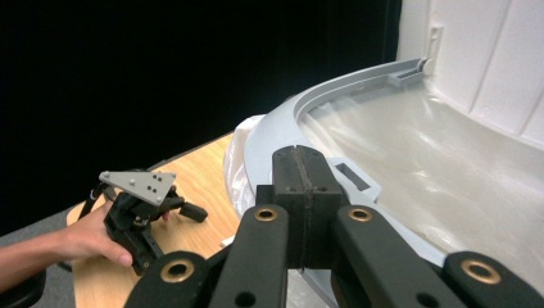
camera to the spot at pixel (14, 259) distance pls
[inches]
Roughly 13.3in from the viewpoint.

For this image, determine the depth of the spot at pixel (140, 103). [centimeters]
106.5cm from the camera.

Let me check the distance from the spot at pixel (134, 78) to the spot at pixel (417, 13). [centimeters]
approx 149.7cm

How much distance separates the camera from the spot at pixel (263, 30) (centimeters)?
Approximately 125.8cm.

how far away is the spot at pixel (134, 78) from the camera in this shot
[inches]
Maybe 39.9in.

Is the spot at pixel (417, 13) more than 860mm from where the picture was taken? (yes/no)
yes

